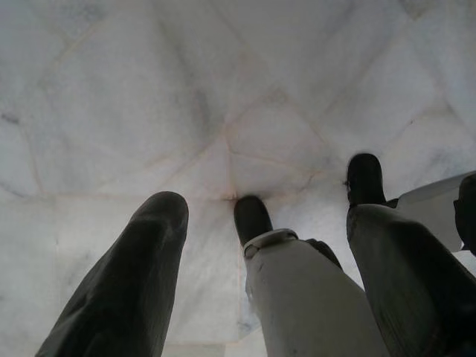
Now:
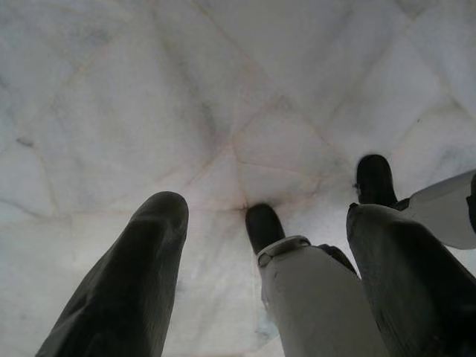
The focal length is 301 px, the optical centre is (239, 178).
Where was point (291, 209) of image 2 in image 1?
[280, 202]
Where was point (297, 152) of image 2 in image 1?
[290, 146]
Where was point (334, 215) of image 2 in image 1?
[323, 210]
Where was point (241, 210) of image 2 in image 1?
[230, 200]
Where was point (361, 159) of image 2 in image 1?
[352, 157]
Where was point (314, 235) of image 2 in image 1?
[302, 229]
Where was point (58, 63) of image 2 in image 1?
[48, 37]
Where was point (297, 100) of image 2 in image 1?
[294, 93]
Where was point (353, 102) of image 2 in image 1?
[349, 99]
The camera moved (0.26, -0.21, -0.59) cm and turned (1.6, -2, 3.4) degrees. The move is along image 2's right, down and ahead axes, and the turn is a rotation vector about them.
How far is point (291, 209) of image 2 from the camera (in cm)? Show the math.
Same point in image 1: (280, 202)
Lens distortion: small
Corrected for the turn = (280, 202) rotated by (-1.6, 2, -3.4) degrees = (292, 208)
Parallax in x = 292 - 291 = 1 px, too small to triangulate
Estimated depth ≈ 63.4 cm
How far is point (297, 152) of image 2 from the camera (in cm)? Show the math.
Same point in image 1: (290, 146)
Lens distortion: small
Corrected for the turn = (290, 146) rotated by (-1.6, 2, -3.4) degrees = (299, 151)
Parallax in x = 299 - 297 = 2 px, too small to triangulate
Estimated depth ≈ 62.5 cm
